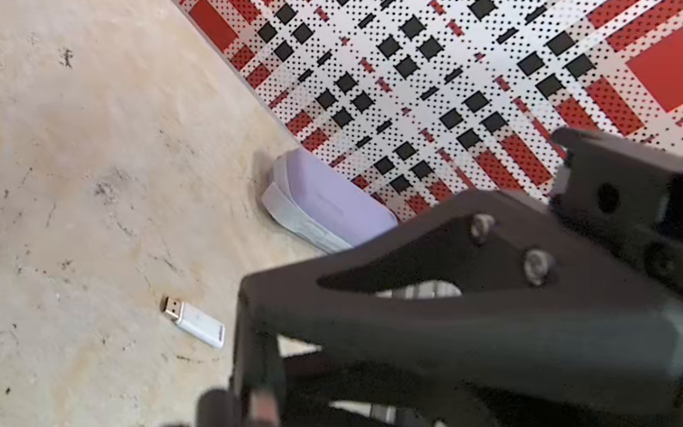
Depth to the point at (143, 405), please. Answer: 0.378 m.
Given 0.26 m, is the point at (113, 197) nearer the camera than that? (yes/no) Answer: no
